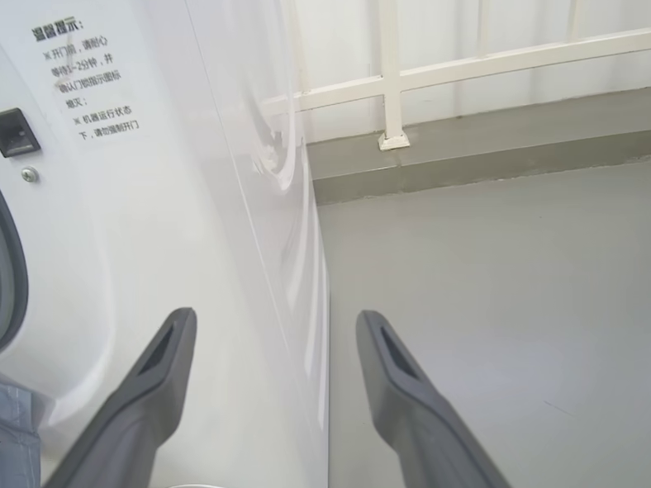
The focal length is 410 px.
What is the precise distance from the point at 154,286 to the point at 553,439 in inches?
18.66

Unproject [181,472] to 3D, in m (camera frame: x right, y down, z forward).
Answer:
(-0.123, 0.198, 0.329)

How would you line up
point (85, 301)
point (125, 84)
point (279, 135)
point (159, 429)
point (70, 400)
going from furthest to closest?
point (279, 135) > point (70, 400) > point (85, 301) > point (125, 84) > point (159, 429)

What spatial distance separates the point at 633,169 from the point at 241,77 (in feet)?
3.117

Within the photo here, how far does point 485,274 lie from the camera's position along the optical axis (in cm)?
71.9

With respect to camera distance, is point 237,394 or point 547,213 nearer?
point 237,394

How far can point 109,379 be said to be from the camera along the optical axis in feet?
0.833

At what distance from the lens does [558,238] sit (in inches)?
30.31

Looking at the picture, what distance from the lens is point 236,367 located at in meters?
0.245

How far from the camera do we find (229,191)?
20.7 cm

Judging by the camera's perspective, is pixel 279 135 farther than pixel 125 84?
Yes

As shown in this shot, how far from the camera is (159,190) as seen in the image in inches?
6.91

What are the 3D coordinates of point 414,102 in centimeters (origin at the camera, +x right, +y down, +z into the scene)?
(21.2, -34.3, 103.4)

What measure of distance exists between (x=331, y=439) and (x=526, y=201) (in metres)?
0.629

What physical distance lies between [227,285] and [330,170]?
2.461 feet

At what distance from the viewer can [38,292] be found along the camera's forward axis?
0.239 m

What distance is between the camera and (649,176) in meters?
0.891

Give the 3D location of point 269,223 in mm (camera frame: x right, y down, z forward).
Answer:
(-40, -14, 285)

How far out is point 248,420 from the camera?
279mm

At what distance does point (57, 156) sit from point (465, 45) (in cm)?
92.6

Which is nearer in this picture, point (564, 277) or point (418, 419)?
point (418, 419)

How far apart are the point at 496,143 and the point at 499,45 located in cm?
20.6

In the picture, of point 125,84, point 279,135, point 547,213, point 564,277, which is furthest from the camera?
point 547,213
